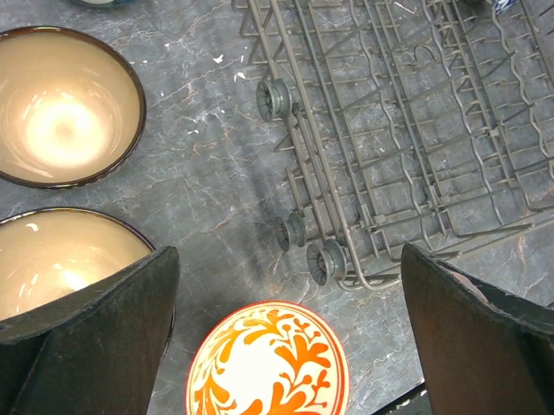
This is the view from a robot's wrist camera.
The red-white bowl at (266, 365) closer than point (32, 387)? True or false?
false
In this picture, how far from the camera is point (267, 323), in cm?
29.7 cm or so.
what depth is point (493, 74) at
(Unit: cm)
I'd estimate 46.3 cm.
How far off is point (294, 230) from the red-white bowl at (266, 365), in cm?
It comes to 10.9 cm.
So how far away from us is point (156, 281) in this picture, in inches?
I'd say 4.9 in.
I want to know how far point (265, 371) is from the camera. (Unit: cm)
About 30.1 cm.
